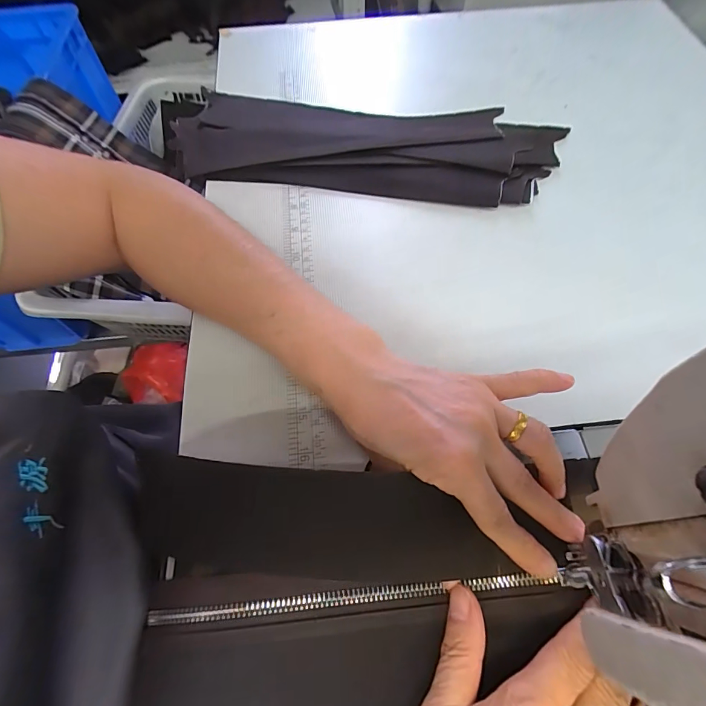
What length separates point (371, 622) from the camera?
7.46 inches

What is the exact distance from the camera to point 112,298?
416 millimetres

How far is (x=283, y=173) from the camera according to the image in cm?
33.2

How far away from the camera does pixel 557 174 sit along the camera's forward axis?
1.125 ft

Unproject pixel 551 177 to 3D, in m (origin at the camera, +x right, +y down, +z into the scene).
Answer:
(0.174, -0.154, 0.341)

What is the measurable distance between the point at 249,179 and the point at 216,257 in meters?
0.131

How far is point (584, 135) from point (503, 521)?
1.231ft

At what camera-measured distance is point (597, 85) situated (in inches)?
15.99

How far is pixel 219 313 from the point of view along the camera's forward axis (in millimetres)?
242

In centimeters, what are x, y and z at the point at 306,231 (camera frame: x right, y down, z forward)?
(-3.8, -9.8, 31.3)

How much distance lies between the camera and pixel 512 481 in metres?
0.193

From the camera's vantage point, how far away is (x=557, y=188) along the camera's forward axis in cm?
33.8

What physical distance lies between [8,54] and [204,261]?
0.746 m

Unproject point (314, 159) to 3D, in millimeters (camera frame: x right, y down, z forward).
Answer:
(-33, -166, 334)

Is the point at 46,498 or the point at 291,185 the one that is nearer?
the point at 46,498

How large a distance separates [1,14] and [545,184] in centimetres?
82.8

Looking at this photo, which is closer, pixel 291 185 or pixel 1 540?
pixel 1 540

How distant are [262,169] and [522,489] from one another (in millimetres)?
310

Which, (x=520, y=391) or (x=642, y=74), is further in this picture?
(x=642, y=74)

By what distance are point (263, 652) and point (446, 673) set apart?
0.084m

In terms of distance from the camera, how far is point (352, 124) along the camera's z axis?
1.179ft

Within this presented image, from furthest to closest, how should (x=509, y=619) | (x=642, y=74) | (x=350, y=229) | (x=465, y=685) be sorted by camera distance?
(x=642, y=74), (x=350, y=229), (x=509, y=619), (x=465, y=685)

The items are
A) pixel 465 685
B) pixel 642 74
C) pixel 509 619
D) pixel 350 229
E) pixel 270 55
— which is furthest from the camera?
pixel 270 55
